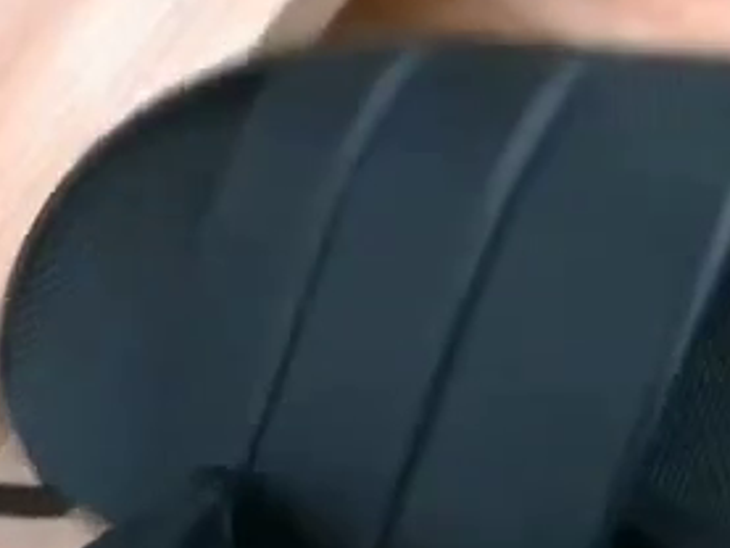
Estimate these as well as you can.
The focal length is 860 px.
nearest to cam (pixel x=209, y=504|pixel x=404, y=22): pixel x=209, y=504
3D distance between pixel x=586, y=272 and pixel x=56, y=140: 16.2 cm
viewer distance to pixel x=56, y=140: 21.1 cm
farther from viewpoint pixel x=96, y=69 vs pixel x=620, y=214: pixel x=96, y=69
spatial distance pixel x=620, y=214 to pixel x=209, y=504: 5.2 cm
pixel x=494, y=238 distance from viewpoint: 9.4 cm
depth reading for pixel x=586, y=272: 8.8 cm
